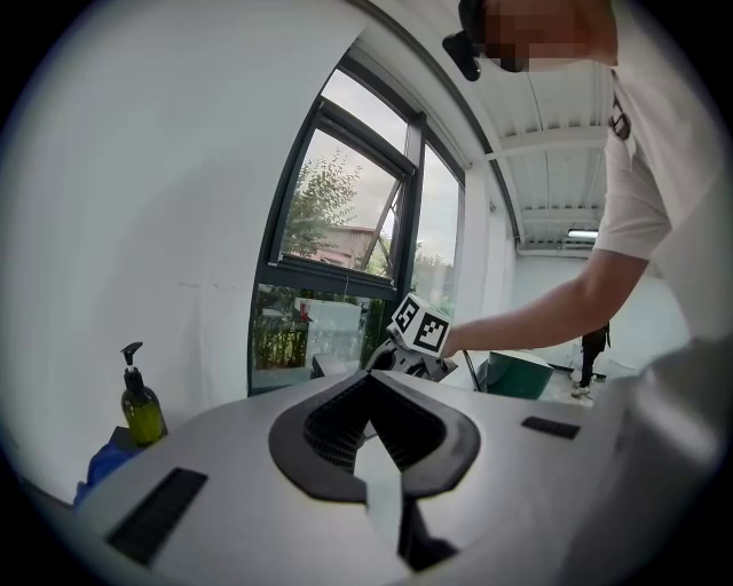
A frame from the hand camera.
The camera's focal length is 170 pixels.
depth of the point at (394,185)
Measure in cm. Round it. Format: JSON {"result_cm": 103}
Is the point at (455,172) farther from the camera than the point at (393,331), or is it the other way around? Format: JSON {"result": "point at (455,172)"}
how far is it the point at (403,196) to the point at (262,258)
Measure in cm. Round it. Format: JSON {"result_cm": 91}
